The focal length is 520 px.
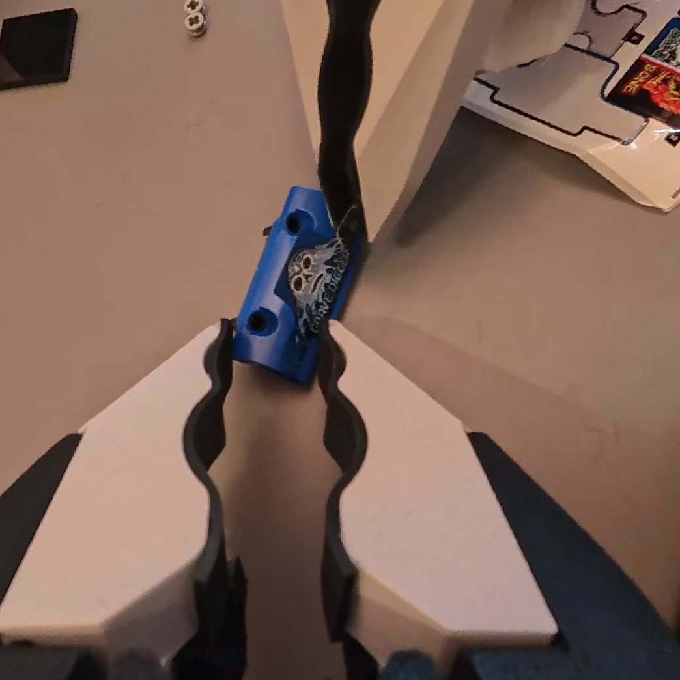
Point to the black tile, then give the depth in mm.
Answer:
(33, 49), 205 mm

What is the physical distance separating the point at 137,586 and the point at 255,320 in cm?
9.9

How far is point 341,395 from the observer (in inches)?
4.07

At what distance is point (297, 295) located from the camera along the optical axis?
0.502 ft

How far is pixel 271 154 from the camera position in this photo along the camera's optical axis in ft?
0.604

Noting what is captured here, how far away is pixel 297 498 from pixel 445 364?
0.058 m

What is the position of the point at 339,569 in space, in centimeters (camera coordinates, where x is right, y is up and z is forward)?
(-0.1, -3.1, 6.9)

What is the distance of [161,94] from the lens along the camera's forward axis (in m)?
0.196

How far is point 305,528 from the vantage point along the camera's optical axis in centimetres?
14.5

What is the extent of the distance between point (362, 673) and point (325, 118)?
14.4cm

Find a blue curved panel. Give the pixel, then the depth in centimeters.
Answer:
(271,291), 15.1 centimeters

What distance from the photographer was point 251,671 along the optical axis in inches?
5.28

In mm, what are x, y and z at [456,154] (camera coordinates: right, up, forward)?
(35, 58, 178)

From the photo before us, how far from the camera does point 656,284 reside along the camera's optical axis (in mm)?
160

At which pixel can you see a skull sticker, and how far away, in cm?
(320,283), 15.5 cm

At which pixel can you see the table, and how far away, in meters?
(94, 178), 0.188 meters

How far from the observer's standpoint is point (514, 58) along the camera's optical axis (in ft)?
0.463
